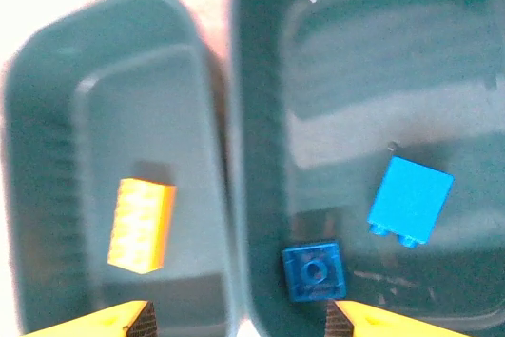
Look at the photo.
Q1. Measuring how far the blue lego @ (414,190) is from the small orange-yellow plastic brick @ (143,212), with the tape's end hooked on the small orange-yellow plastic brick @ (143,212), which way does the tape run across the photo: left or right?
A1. right

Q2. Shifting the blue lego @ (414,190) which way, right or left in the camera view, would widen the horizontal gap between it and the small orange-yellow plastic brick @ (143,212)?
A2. right

